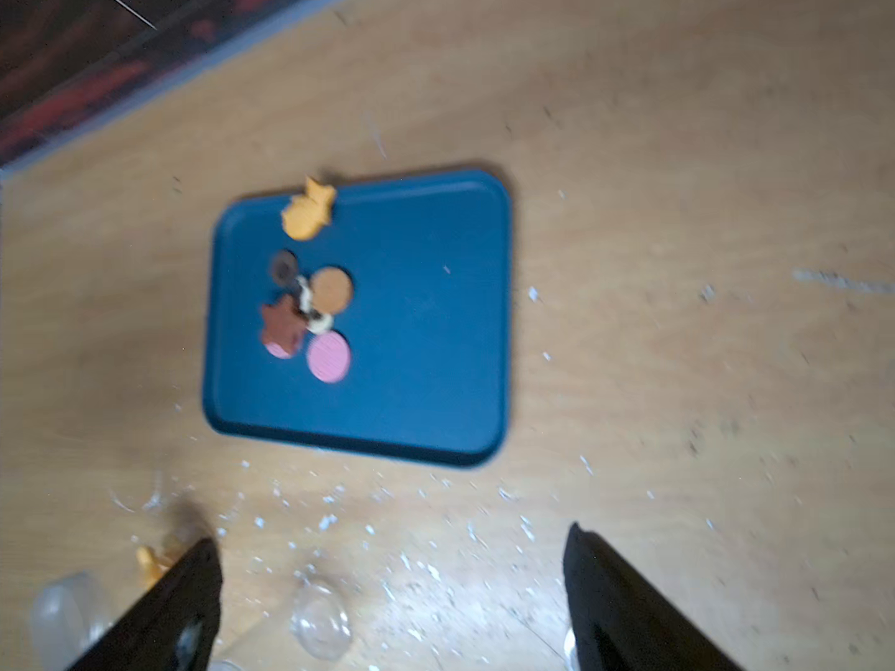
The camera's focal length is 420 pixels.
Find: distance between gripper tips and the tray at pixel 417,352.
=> Something like 0.258 metres.
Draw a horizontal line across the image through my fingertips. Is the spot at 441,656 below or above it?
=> The spot at 441,656 appears below the fingertips in the image.
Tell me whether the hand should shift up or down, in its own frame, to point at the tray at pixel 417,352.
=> Shift down.
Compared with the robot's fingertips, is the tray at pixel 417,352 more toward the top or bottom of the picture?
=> The tray at pixel 417,352 is nearer the top of the picture than the robot's fingertips.
